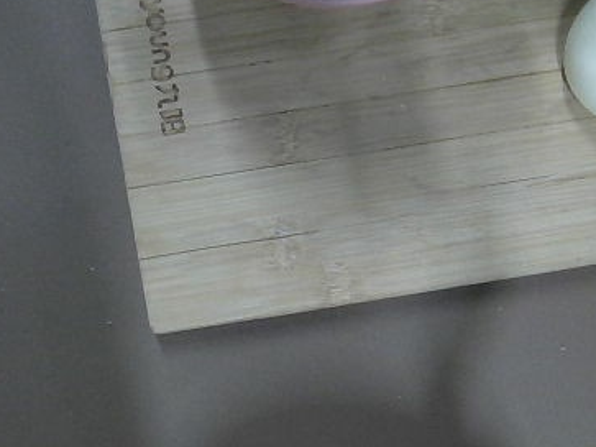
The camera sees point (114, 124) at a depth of 34.2 cm.
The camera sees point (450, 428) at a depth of 34.8 cm.
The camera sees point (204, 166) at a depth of 32.8 cm.
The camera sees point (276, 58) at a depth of 33.0 cm.
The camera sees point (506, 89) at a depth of 33.6 cm.
